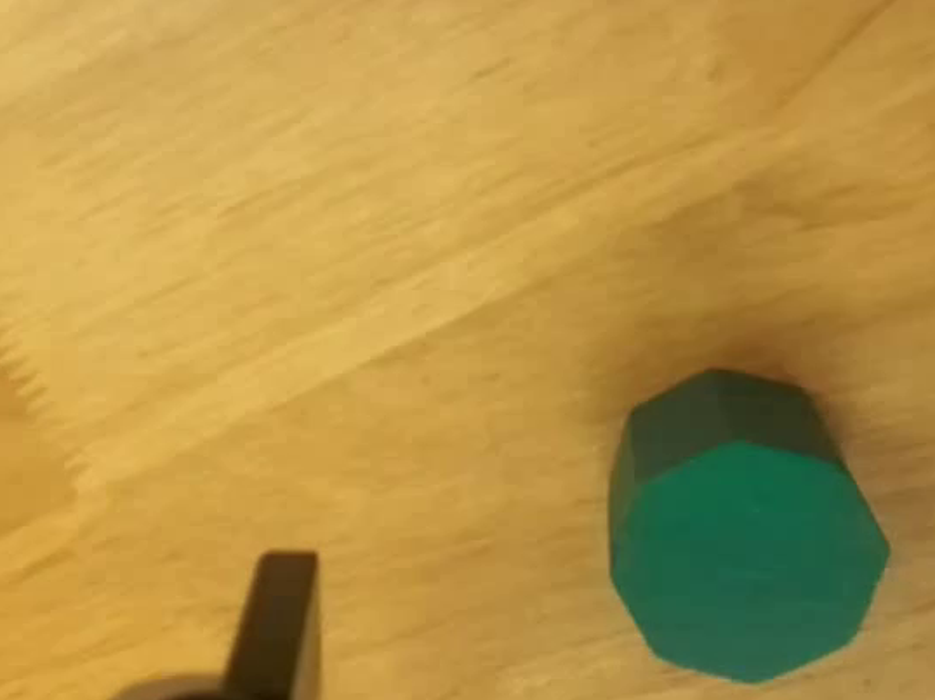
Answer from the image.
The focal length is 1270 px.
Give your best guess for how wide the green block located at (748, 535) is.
approximately 0.036 metres
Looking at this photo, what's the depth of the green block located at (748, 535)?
approximately 0.183 metres
